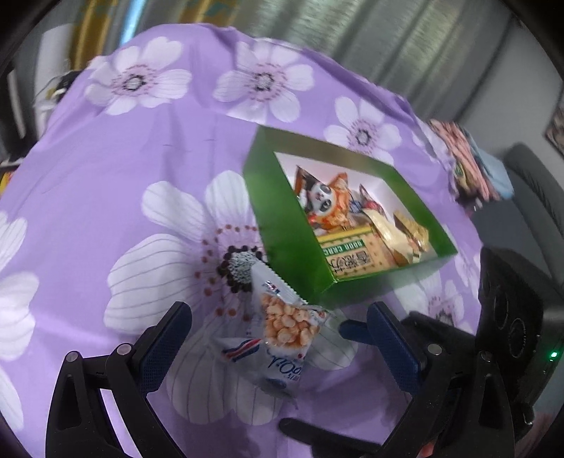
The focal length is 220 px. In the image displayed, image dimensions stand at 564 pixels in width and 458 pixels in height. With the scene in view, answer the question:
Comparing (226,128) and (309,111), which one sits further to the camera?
(309,111)

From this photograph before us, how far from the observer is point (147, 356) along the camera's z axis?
6.2 cm

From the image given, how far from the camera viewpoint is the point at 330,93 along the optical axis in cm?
43.2

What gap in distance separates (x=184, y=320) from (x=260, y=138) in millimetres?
193

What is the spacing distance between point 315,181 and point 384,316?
16.3 centimetres

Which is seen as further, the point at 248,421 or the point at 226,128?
the point at 226,128

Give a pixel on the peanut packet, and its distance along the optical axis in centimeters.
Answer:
[282, 338], 11.2 centimeters

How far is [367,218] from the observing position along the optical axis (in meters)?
0.265

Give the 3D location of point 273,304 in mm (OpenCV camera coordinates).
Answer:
(-4, 37, 122)

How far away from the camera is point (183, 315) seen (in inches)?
3.87

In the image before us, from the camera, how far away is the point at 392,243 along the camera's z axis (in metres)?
0.234

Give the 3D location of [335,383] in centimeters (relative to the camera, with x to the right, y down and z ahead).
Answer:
(4.5, 11.6, 14.5)

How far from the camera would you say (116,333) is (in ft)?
0.348

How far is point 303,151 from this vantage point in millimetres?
271

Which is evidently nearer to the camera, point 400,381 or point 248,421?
point 400,381

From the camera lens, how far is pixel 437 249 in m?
0.276

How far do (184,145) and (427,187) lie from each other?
66.1 cm

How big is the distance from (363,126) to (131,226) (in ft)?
1.872
